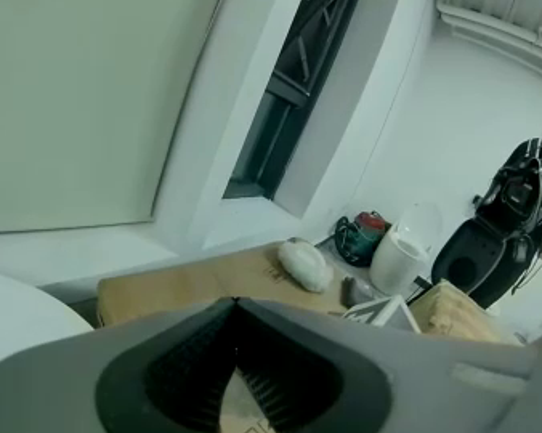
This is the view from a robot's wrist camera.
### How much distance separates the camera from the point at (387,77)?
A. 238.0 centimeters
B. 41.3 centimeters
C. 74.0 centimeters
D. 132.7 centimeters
D

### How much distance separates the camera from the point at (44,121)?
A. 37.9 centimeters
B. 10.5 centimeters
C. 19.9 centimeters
A

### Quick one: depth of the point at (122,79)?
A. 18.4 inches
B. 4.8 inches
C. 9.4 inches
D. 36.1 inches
A

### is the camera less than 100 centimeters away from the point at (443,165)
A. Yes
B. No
B

